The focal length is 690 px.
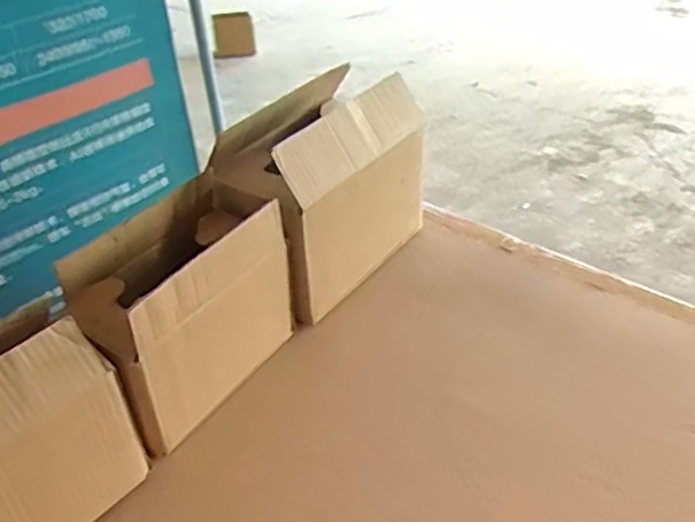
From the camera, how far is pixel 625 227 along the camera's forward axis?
2.116 meters

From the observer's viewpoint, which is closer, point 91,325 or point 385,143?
point 91,325

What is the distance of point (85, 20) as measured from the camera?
2.873 feet

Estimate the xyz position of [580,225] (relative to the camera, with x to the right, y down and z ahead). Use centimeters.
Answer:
(71.7, -10.8, 209.5)

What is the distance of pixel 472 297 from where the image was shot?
0.802 meters

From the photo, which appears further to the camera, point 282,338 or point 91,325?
point 282,338

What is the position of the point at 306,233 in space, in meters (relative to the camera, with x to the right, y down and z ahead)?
(-0.042, -0.027, 0.693)

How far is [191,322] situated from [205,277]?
0.136 ft

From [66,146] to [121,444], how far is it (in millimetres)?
483

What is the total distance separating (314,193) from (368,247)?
136 mm

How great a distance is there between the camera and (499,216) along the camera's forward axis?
7.221 ft

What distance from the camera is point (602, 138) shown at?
2555 mm

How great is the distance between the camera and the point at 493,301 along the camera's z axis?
792 mm

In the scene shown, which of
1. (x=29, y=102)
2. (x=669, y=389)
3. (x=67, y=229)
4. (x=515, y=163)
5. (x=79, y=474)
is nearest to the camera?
(x=79, y=474)

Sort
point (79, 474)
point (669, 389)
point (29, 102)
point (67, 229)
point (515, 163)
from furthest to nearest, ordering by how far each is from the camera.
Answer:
1. point (515, 163)
2. point (67, 229)
3. point (29, 102)
4. point (669, 389)
5. point (79, 474)

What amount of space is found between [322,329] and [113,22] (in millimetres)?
507

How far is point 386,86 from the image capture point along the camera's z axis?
0.766 m

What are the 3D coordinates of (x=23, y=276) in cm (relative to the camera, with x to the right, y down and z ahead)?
(-44.0, 2.1, 94.1)

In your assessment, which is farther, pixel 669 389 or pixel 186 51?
pixel 186 51

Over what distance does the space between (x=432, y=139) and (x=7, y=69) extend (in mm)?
1936

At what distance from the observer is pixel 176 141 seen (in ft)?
3.384

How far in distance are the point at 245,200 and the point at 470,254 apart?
291 millimetres

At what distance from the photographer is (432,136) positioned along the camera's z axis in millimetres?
2604
